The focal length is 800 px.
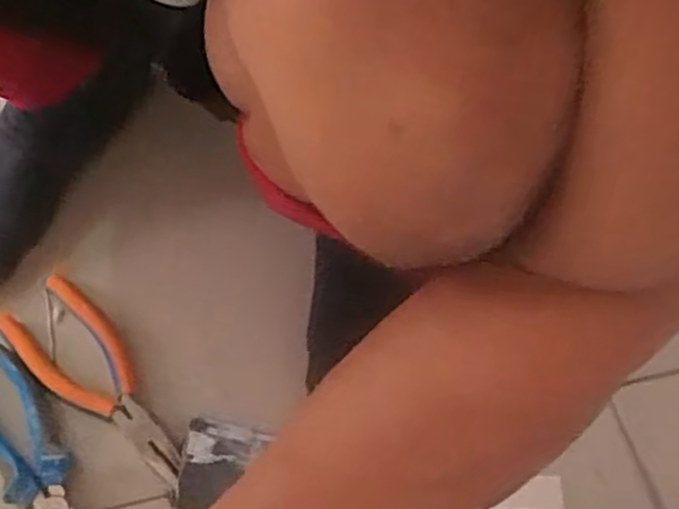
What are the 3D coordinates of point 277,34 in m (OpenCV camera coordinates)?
(-0.018, -0.064, 0.233)

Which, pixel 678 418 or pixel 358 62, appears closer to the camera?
pixel 358 62

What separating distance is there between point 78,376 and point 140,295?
3.09 inches

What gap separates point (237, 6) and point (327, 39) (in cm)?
3.5

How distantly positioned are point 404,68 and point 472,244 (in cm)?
7.2

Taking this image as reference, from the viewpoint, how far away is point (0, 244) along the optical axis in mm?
605

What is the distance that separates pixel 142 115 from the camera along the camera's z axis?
0.674 m

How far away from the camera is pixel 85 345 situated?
59.5 centimetres

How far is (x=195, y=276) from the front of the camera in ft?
2.115

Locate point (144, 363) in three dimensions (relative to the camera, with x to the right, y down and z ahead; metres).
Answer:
(-0.146, 0.082, 0.592)

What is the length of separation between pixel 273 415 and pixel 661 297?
352mm

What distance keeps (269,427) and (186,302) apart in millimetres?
122

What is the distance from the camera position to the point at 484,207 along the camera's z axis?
9.90 inches

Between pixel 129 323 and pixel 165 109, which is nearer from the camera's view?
pixel 129 323

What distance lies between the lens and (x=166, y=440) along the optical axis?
0.559 meters

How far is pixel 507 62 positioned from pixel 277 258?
455 mm

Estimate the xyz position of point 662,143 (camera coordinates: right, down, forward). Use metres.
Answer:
(0.097, -0.033, 0.245)

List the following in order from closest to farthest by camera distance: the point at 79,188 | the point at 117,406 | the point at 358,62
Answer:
the point at 358,62 < the point at 117,406 < the point at 79,188

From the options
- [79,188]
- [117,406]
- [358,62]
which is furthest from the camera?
[79,188]

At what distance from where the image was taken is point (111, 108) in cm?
66.5

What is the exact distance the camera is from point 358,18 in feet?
0.727

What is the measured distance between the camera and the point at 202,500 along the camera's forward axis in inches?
21.94

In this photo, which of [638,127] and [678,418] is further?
[678,418]
